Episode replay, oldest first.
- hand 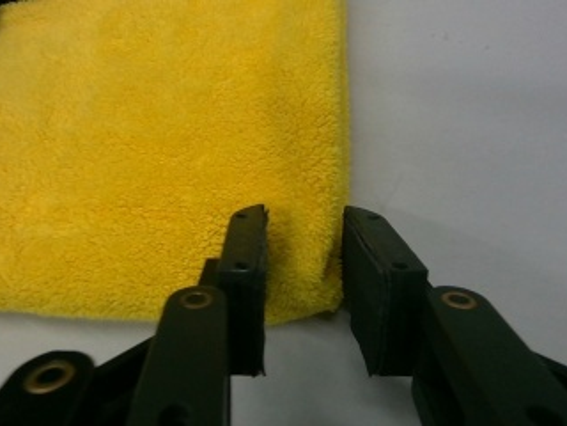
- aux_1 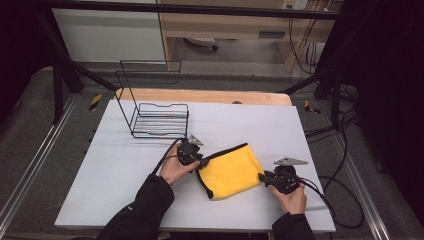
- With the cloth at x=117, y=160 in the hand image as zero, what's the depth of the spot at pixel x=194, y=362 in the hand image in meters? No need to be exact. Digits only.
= -0.08
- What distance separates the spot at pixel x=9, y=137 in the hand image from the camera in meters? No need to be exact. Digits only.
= 0.14
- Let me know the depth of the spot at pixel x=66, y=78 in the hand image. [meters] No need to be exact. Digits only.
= 0.16
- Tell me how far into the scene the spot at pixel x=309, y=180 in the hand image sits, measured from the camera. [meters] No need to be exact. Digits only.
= 0.10
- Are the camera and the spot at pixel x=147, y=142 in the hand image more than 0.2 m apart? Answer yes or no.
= no
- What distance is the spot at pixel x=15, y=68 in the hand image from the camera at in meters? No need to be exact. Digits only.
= 0.16
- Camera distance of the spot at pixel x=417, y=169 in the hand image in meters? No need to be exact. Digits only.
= 0.12
